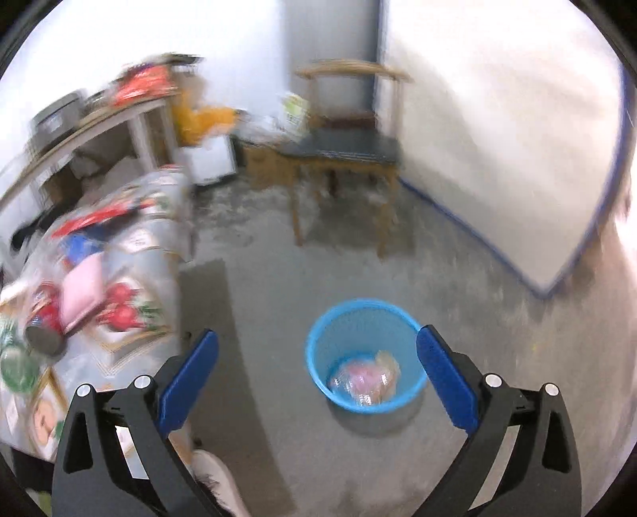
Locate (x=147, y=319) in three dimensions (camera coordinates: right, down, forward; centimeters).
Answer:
(-20.4, 6.8, 24.0)

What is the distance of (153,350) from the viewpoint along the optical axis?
0.219 m

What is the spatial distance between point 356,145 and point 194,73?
1645 mm

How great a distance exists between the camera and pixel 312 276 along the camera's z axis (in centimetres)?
90.5

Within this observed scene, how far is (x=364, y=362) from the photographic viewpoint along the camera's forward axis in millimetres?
577

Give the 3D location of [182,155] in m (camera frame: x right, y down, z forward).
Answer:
(-0.887, -0.718, 1.345)

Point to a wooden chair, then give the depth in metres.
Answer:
(342, 147), 0.754 metres

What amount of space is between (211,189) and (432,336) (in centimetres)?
170.0

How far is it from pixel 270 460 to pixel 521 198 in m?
1.261

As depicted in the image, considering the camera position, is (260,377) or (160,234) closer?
(160,234)

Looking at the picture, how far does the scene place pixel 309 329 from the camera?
29.28 inches

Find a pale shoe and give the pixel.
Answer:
(223, 481)

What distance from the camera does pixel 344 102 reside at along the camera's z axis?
4.570 ft

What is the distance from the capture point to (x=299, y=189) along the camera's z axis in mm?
1404

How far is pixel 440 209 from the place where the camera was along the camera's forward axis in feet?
3.911

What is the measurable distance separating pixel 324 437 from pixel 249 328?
41.4cm

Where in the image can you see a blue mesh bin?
[398, 402]

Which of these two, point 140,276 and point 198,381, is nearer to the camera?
point 198,381

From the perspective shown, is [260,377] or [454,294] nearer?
[260,377]

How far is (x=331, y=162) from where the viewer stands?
72.5 cm
